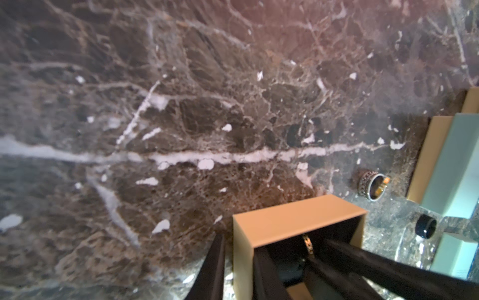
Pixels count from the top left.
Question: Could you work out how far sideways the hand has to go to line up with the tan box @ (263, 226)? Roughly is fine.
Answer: 15mm right

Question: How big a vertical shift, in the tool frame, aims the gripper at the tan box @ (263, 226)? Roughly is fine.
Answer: 14mm up

